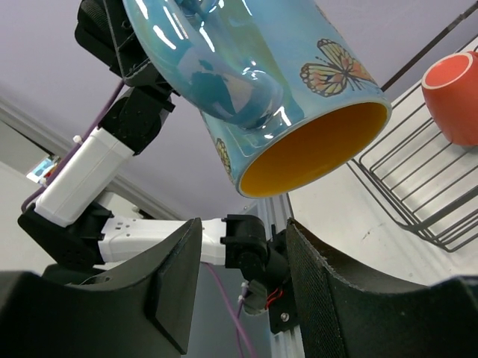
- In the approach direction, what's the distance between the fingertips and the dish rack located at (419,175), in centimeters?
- 22.0 cm
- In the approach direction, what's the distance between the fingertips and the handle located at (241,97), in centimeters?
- 0.9 cm
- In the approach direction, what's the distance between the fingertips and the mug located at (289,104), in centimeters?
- 1.3 cm
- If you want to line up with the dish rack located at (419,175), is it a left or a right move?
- Right
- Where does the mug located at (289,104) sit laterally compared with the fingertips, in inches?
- Right 0.7 in
